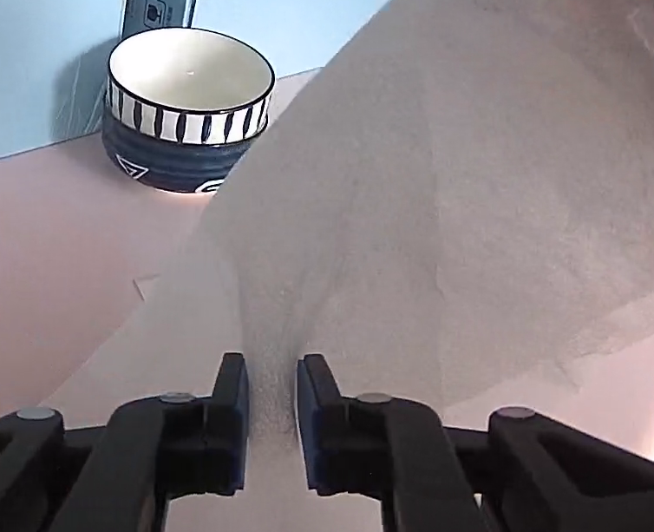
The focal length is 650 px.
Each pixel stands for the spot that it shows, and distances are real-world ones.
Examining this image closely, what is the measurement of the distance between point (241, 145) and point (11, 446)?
34.8cm

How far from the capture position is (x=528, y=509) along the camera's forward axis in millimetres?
76

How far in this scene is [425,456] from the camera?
86 mm

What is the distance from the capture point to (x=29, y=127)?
1.363ft

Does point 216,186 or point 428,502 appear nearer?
point 428,502

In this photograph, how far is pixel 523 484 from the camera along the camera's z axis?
8.0cm

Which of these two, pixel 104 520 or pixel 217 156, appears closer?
pixel 104 520

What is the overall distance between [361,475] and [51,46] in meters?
0.392

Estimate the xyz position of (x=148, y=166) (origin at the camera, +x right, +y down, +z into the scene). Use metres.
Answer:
(-0.113, -0.063, 0.397)

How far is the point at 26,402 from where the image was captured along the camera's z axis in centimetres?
27.1

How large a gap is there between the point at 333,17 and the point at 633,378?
1.519ft

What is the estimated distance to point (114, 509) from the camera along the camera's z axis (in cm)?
6.9

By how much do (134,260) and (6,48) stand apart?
6.53 inches

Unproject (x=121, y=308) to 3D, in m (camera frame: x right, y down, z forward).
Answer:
(-0.110, 0.024, 0.336)

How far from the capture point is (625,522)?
0.218ft

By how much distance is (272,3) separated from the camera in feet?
1.805

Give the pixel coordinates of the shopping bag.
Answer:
(482,170)

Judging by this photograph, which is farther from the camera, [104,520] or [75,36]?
[75,36]
